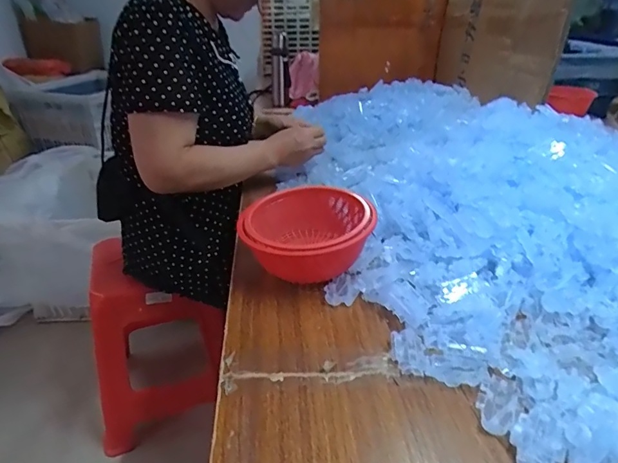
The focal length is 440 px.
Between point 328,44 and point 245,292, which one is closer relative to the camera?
point 245,292

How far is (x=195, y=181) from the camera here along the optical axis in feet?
2.637

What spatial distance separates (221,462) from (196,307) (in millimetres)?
1010

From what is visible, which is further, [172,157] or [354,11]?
[354,11]

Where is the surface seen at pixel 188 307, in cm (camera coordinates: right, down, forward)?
(-37.8, 23.9, 137.1)

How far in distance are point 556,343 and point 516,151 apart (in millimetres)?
390

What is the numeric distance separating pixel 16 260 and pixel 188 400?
2.255 ft

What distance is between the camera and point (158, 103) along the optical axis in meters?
0.709

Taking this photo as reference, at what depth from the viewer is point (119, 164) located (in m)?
0.862

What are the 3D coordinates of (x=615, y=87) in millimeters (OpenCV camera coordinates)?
(1253, -592, 1791)

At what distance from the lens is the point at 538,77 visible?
0.883 metres

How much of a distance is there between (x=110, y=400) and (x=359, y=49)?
1.250 meters

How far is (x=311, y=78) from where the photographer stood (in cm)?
151.4

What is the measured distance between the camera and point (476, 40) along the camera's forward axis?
3.867ft

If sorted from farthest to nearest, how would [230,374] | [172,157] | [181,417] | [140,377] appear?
[140,377] → [181,417] → [172,157] → [230,374]

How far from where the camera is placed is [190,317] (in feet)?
4.553

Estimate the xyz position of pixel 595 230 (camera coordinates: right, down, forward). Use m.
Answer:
(0.394, -0.001, 0.601)

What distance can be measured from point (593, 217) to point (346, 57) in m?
1.016

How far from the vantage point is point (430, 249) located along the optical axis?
0.655 meters

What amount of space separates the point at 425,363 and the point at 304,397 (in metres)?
0.145

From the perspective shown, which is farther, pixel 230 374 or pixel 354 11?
pixel 354 11

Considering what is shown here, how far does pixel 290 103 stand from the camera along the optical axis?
151.3 centimetres

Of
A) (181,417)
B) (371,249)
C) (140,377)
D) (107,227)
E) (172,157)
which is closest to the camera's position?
(371,249)
